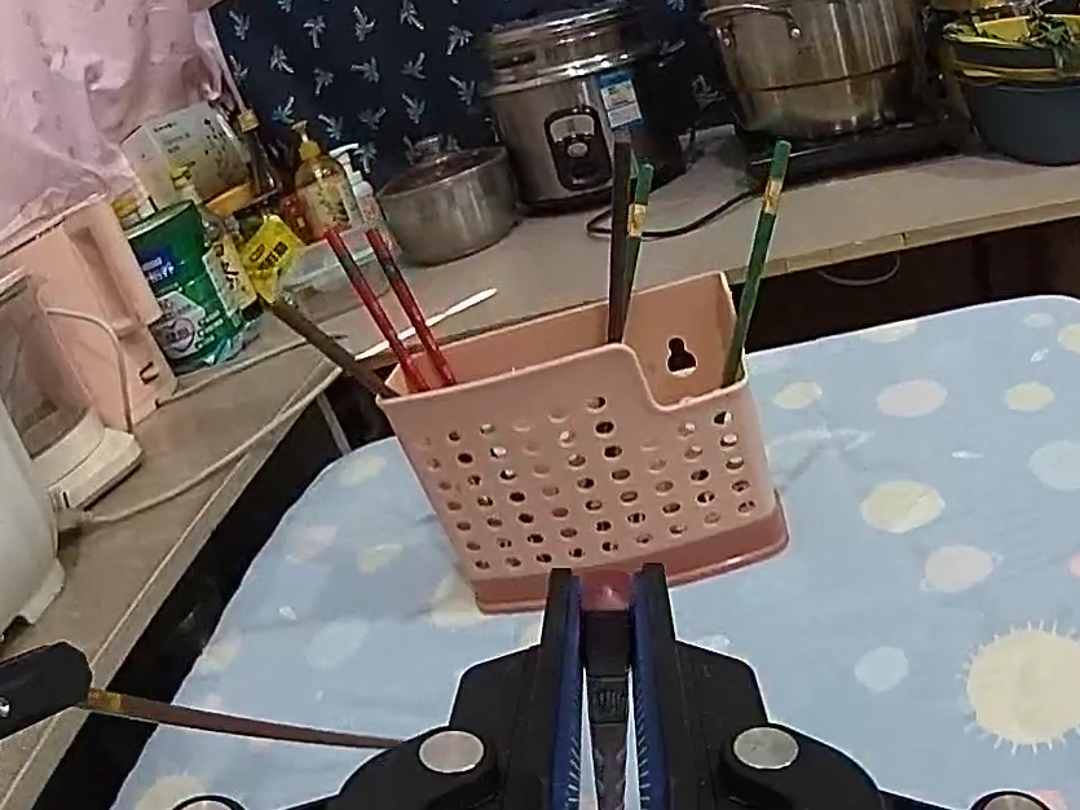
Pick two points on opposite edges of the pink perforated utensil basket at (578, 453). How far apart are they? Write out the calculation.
True size ~ 18.1 cm
Opposite edges: (427, 496), (756, 412)
Size in the image = sqrt((756 - 427)**2 + (496 - 412)**2) = 340 px
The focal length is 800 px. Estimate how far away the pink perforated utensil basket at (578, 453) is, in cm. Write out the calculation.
Distance = focal length * true size / size in the image = 800 * 18.1 / 340 = 42.6 cm
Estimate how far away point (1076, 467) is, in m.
0.401
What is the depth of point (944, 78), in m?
0.905
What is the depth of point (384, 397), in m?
0.406
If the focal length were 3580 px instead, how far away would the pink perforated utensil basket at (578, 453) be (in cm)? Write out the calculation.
Distance = focal length * true size / size in the image = 3580 * 18.1 / 340 = 190.6 cm
